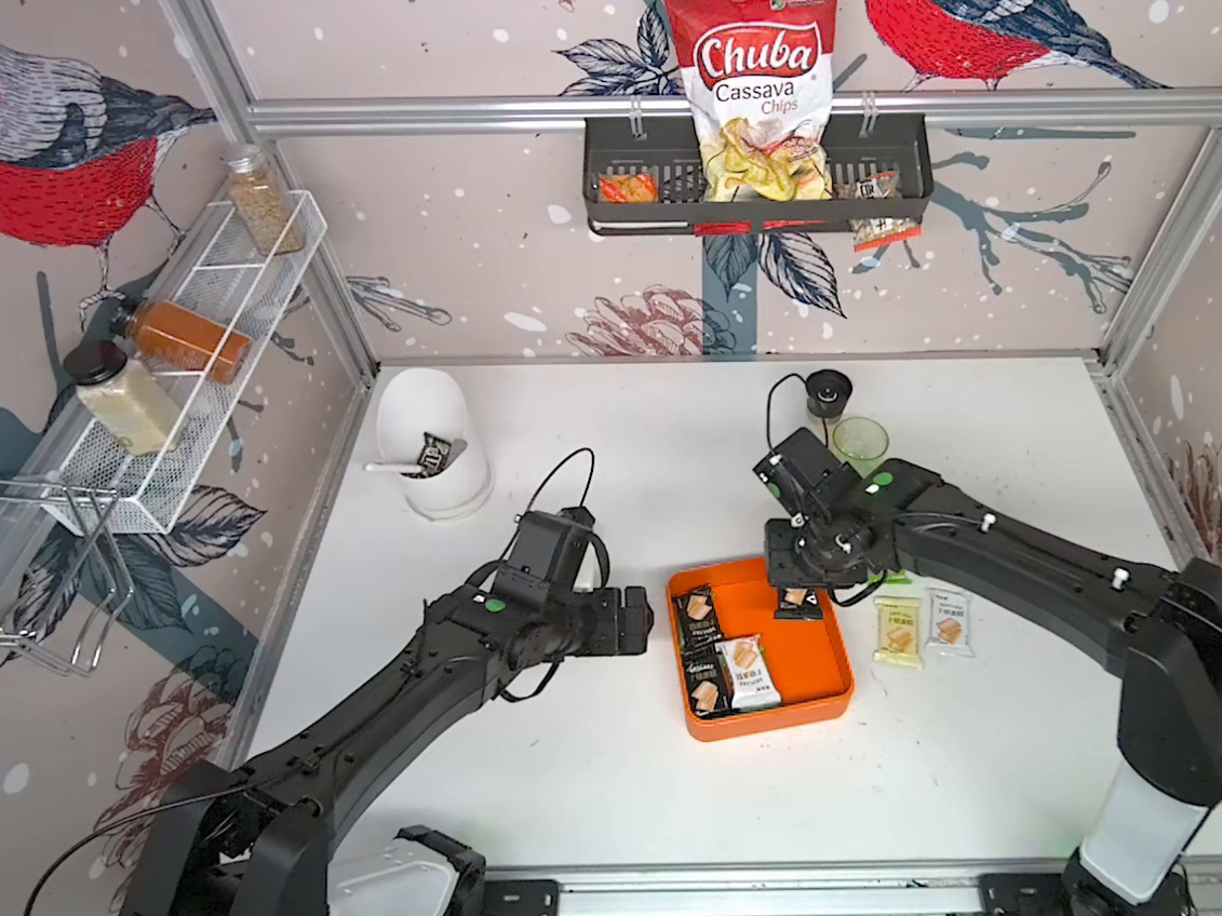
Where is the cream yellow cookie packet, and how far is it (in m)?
(899, 643), 0.914 m
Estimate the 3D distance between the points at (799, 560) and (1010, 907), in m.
0.385
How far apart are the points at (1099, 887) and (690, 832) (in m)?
0.373
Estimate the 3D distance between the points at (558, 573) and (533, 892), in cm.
33.4
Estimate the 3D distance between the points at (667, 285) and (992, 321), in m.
0.512
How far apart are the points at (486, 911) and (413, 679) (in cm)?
35.9
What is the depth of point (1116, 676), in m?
0.494
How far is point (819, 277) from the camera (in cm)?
118.5
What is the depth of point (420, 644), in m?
0.587
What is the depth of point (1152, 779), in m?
0.499
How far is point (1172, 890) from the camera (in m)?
0.755
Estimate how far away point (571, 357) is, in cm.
126.9
